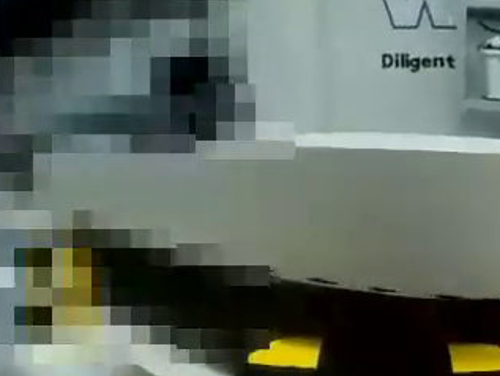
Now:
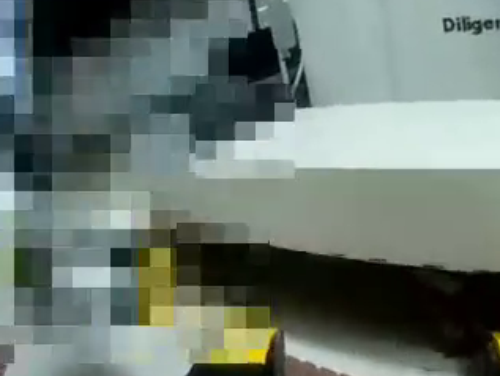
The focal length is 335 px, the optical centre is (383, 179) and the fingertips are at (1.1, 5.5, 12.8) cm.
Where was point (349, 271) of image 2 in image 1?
[286, 297]
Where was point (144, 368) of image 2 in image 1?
out of view
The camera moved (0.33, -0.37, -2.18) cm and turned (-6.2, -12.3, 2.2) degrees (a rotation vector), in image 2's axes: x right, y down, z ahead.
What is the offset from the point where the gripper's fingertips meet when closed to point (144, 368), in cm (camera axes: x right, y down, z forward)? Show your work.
In image 1: out of view, so can't triangulate
Depth ≈ 19.3 cm
Right of the camera ≈ -20.0 cm
Down from the camera ≈ 15.8 cm
Offset = (right, down, depth) − fingertips = (-20.0, 15.8, 19.3) − (1.1, 5.5, 12.8) = (-21.1, 10.3, 6.5) cm
If I closed now, would that point be between the fingertips? no
